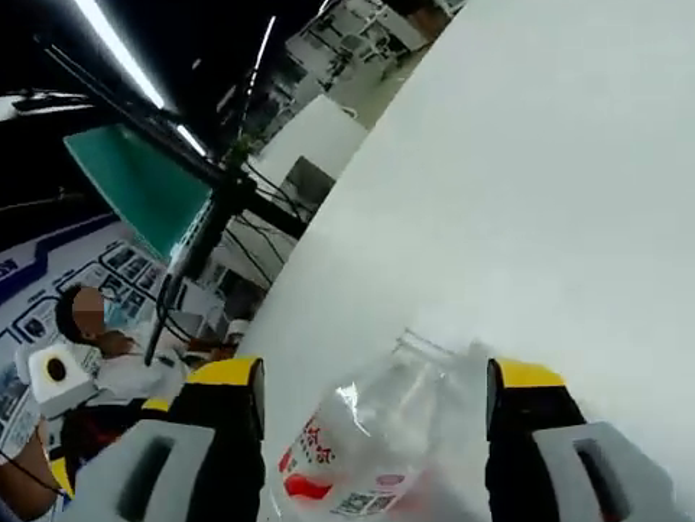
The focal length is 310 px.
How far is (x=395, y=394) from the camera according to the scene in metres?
0.117

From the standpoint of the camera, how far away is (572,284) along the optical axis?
10.9 cm

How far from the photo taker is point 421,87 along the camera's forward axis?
1.241 ft

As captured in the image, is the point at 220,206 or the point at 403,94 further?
the point at 220,206

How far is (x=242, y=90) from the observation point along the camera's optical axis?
4.481 meters

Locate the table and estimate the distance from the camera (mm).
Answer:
[584,175], 121 mm

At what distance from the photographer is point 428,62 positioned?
1.347ft

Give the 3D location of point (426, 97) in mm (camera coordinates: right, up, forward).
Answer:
(101, 209, 342)

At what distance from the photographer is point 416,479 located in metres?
0.115

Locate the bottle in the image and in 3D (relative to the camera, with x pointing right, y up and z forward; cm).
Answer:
(360, 446), at (0.4, -7.5, 10.7)

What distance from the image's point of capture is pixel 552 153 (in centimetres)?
14.5

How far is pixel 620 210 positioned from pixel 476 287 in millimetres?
89

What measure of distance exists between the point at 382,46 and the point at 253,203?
4217 millimetres

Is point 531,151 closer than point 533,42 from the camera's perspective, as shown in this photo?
Yes

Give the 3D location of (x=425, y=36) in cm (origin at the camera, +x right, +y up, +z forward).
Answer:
(86.0, 252.9, 269.5)

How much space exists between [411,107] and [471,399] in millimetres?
364

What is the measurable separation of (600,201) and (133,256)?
14.022ft

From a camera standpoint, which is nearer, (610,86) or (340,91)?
(610,86)

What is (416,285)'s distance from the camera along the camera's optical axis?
200mm
